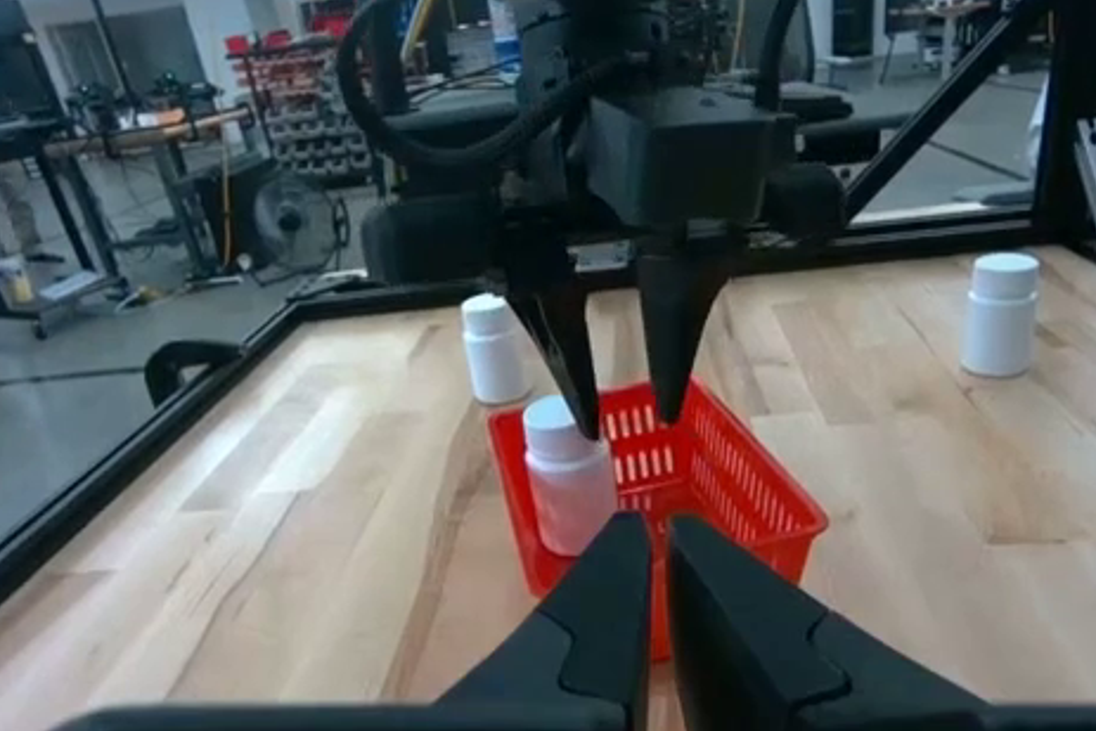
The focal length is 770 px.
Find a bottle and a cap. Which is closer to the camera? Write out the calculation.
Bottle: at (571, 476), depth ≈ 36.7 cm
Cap: at (1002, 270), depth ≈ 47.3 cm
Comparison: 36.7 < 47.3
Answer: bottle
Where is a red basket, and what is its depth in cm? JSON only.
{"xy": [699, 471], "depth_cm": 40.9}
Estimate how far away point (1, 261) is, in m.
3.36
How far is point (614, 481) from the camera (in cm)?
39.2
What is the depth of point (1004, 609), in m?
0.33
